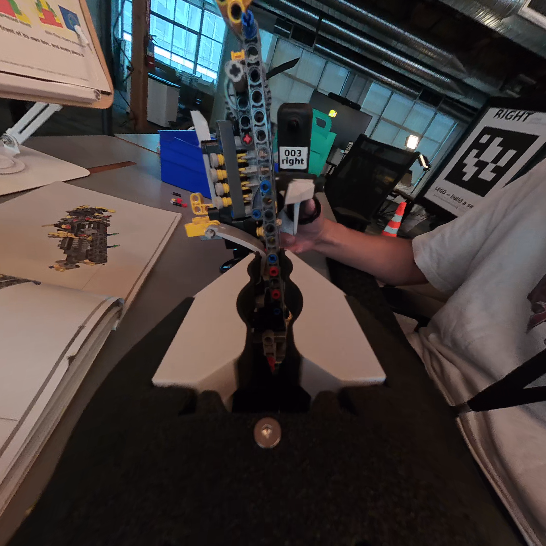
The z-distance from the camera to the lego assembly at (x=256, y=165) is 12 centimetres.
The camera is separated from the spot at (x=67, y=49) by 33 centimetres.
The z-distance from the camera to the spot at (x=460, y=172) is 68 centimetres.
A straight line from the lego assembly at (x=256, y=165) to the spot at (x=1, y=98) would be 411 centimetres long.
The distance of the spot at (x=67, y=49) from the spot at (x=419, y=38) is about 590 centimetres.
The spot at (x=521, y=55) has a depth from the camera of 359 centimetres.
